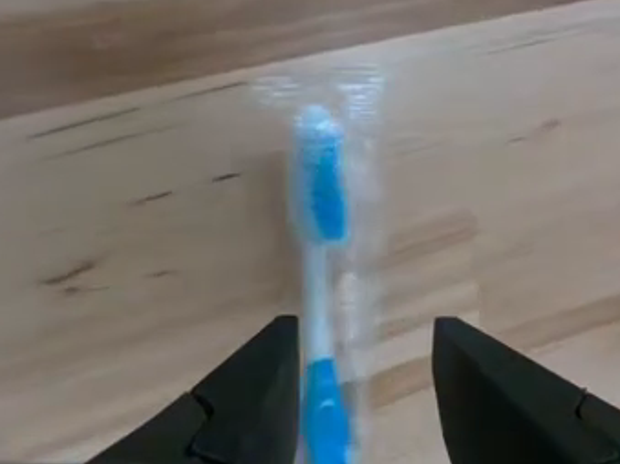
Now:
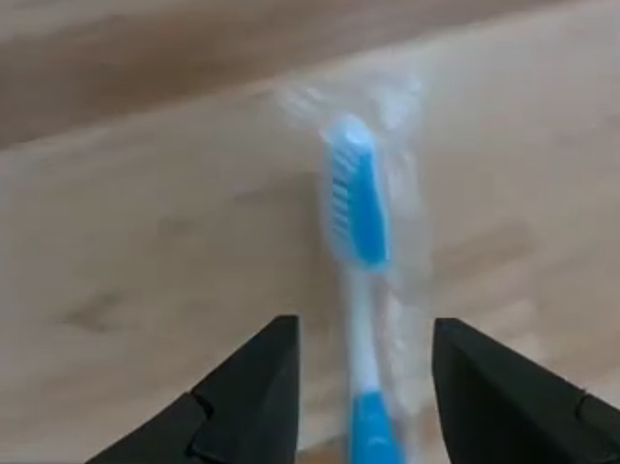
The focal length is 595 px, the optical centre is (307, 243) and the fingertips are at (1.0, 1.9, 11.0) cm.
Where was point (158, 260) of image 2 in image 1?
[132, 231]
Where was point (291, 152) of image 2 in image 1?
[262, 137]
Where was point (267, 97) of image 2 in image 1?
[241, 86]
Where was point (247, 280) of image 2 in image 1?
[214, 252]
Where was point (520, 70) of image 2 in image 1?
[473, 73]
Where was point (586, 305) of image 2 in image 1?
[522, 287]
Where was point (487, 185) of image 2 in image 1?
[439, 175]
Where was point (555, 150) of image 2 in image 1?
[500, 147]
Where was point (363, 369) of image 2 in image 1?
[317, 338]
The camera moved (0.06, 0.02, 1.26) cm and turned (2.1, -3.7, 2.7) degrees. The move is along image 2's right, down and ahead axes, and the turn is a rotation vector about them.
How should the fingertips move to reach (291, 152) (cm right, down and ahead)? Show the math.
Match in image 1: (262, 137)
Lens distortion: small
Without the rotation = (262, 137) rotated by (-2.1, 3.7, -2.7) degrees = (296, 161)
Parallax in y = 161 - 152 = 9 px, too small to triangulate
Estimated depth ≈ 12.8 cm
Right of the camera = (x - centre x) · depth / focal length = (291 - 307) · 12.8 / 595 = -0.3 cm
Down from the camera = (y - centre y) · depth / focal length = (152 - 243) · 12.8 / 595 = -2.0 cm
Offset = (right, down, depth) - fingertips = (-0.3, -2.0, 12.8) - (1.0, 1.9, 11.0) = (-1.3, -3.9, 1.8) cm
If I closed now, would that point be between the fingertips? no
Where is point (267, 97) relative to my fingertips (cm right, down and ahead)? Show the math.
Match in image 1: (241, 86)
Lens distortion: small
Without the rotation = (241, 86) rotated by (-2.1, 3.7, -2.7) degrees = (273, 112)
Parallax in y = 112 - 97 = 15 px
Pixels from centre = 112 - 243 = -131 px
Depth = (focal length · move down - pixels from centre · move ahead) / parallax = (595 · 0.02 - (-131) · 1.26) / 15 = (11.9 - (-165.06)) / 15 = 176.96 / 15 = 11.8 cm
Right of the camera = (x - centre x) · depth / focal length = (267 - 307) · 11.8 / 595 = -0.8 cm
Down from the camera = (y - centre y) · depth / focal length = (97 - 243) · 11.8 / 595 = -2.9 cm
Offset = (right, down, depth) - fingertips = (-0.8, -2.9, 11.8) - (1.0, 1.9, 11.0) = (-1.8, -4.8, 0.8) cm
If I closed now, would that point be between the fingertips? no
